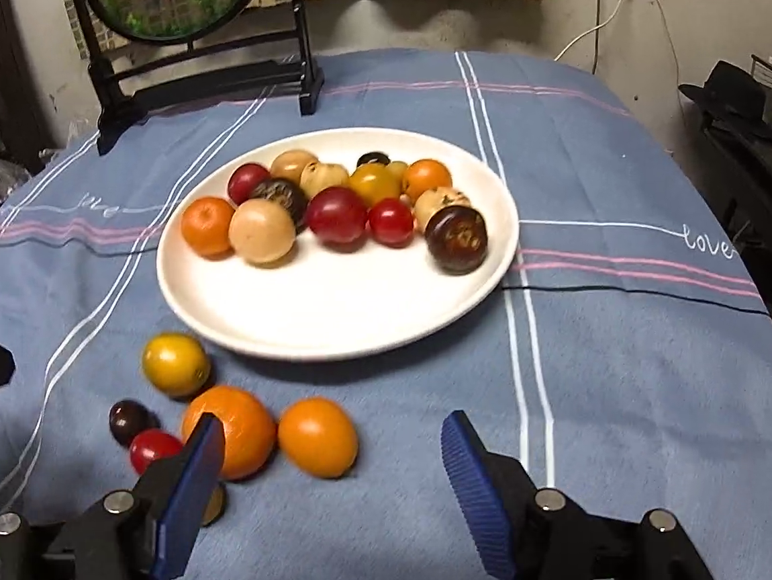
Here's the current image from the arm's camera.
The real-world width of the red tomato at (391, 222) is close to 31 millimetres.
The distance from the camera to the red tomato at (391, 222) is 273 millimetres.
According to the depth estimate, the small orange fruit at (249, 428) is 183 millimetres from the camera.
